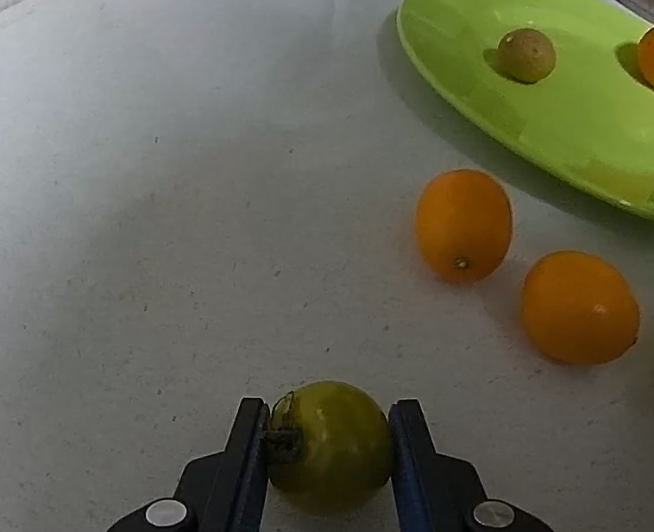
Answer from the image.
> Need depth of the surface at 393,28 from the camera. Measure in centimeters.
roughly 27.0 centimeters
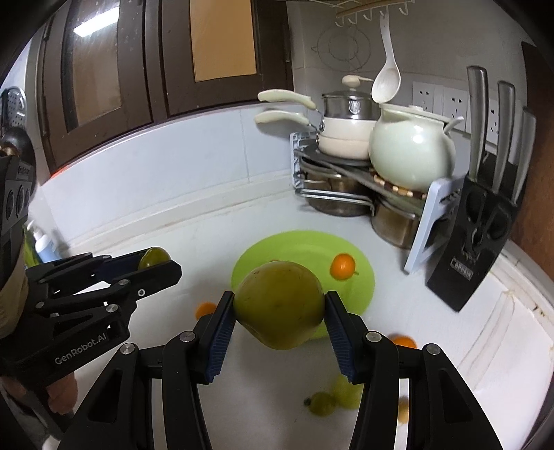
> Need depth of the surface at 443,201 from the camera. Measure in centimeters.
roughly 25.6 centimeters
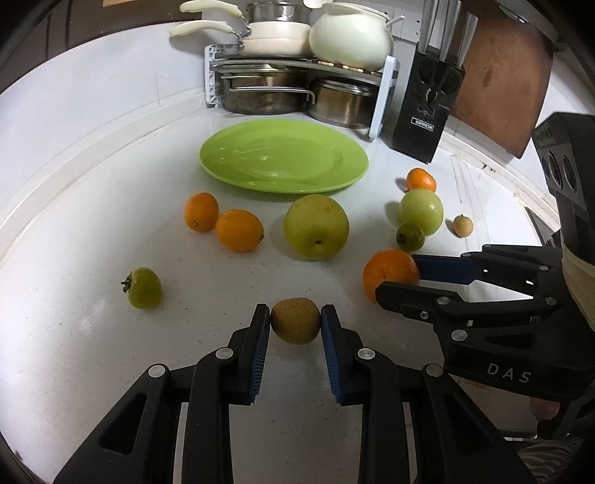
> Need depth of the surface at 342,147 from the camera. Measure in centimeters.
roughly 30.1 centimeters
